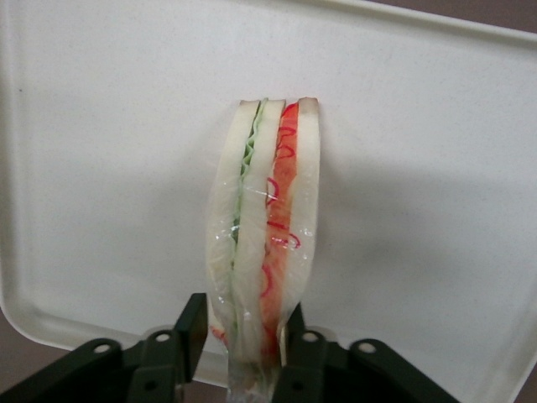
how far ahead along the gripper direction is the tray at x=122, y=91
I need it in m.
About 0.054m along the axis.

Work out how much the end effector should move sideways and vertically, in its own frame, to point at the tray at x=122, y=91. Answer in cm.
Move the gripper 7.8cm to the left and 11.5cm up.

